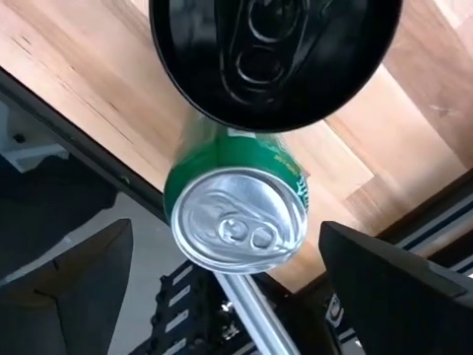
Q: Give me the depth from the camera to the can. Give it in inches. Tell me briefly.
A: 5.1 inches from the camera.
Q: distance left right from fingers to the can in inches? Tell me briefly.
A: Estimate: 0.1 inches to the right.
